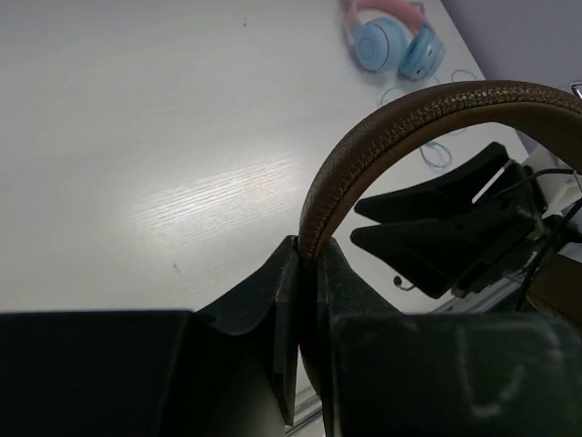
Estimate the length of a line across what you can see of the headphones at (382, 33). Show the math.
Real size ~ 17.1 cm
Edges: (347, 23), (444, 51)
Size in the image = sqrt((444 - 347)**2 + (51 - 23)**2) = 101 px
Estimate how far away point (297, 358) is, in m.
0.108
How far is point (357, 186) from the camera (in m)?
0.118
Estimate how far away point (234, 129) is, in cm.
53.5
